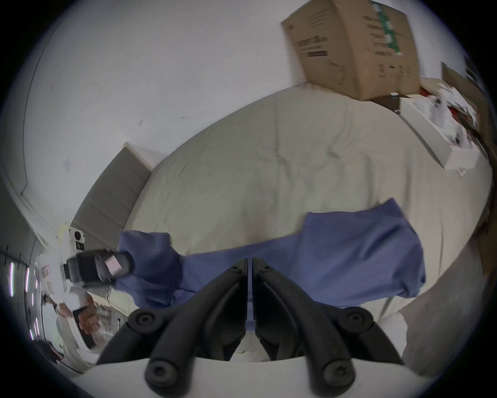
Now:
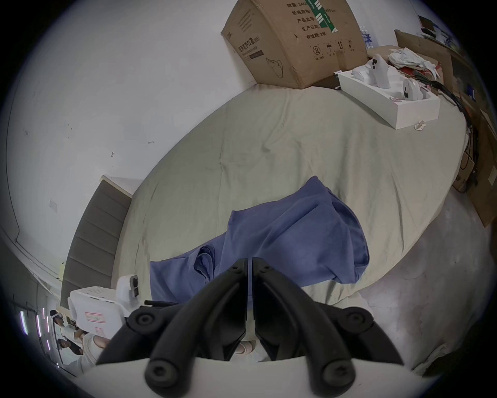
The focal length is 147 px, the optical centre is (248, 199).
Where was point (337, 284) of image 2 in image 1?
[395, 298]
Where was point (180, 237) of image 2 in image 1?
[222, 228]
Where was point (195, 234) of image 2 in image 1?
[244, 229]
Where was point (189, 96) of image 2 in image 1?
[235, 79]
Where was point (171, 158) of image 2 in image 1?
[206, 138]
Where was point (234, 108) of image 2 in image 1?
[285, 101]
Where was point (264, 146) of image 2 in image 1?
[330, 150]
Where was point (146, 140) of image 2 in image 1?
[181, 114]
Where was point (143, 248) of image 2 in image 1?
[165, 229]
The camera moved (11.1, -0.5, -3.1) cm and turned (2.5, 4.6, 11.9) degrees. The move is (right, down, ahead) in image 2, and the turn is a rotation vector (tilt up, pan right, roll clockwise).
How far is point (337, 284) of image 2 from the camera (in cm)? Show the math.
Same point in image 1: (395, 298)
Lens distortion: too large to triangulate
Estimated depth ≈ 14.8 cm
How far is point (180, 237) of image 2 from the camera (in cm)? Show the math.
Same point in image 1: (222, 228)
Lens distortion: too large to triangulate
Estimated depth ≈ 36.3 cm
